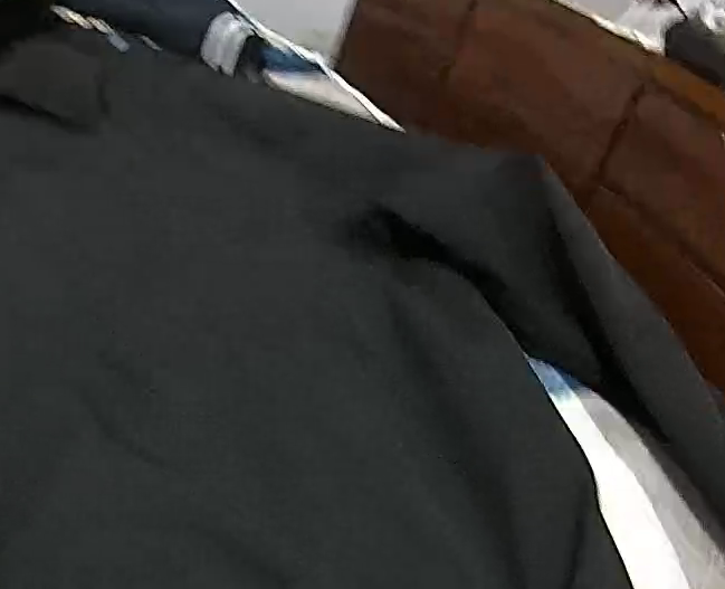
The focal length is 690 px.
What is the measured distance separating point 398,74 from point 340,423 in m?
1.173

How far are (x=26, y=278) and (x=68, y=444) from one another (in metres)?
0.124

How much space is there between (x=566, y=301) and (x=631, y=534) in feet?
0.493

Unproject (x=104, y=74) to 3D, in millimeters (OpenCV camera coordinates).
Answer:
(-198, -187, 514)

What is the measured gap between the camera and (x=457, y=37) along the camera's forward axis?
118.3 centimetres

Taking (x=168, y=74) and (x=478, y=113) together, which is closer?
(x=168, y=74)

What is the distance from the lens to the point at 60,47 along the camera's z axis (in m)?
0.512

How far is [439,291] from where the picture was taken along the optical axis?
1.276 ft

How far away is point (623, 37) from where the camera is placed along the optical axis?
2.927ft

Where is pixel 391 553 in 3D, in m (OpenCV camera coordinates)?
(0.011, 0.088, 0.227)

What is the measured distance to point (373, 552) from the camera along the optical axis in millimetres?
224

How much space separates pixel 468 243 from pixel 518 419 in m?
0.141

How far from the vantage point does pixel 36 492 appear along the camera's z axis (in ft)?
0.667

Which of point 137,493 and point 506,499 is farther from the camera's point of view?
point 506,499

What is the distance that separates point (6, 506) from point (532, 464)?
0.669 ft

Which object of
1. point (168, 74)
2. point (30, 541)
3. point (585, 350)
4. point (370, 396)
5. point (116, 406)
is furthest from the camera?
point (168, 74)

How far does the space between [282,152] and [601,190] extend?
589mm

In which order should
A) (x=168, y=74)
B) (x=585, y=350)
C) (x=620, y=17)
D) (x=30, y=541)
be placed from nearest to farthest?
1. (x=30, y=541)
2. (x=585, y=350)
3. (x=168, y=74)
4. (x=620, y=17)

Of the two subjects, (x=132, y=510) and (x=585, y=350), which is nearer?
(x=132, y=510)

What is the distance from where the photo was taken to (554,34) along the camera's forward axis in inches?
39.32

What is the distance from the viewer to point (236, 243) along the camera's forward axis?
0.354m

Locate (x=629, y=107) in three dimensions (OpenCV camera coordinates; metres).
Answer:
(0.373, -0.273, 0.894)

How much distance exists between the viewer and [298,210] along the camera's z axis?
1.325 feet
